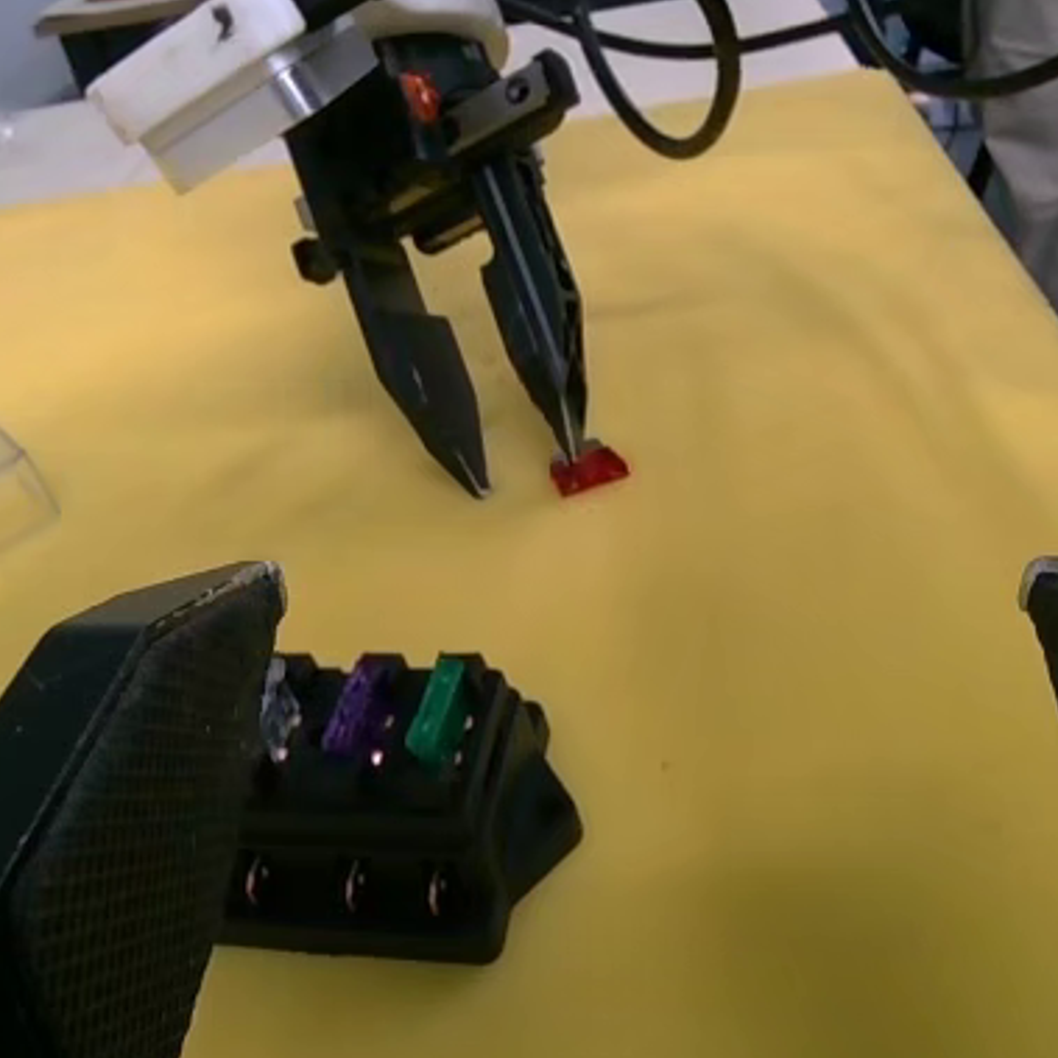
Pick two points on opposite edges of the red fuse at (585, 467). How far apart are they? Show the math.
Real span ~ 1.8 cm
Opposite edges: (555, 478), (621, 456)
Span in pixels = sqrt((621 - 555)**2 + (478 - 456)**2) = 70 px
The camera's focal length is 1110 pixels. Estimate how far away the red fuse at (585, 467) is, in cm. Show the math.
Distance = focal length * real span / span in pixels = 1110 * 1.8 / 70 = 28.5 cm
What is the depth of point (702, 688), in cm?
21.7
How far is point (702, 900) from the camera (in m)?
0.180
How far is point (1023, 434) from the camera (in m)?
0.262
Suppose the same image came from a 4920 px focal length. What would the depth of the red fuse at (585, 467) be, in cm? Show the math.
Distance = focal length * real span / span in pixels = 4920 * 1.8 / 70 = 126.5 cm
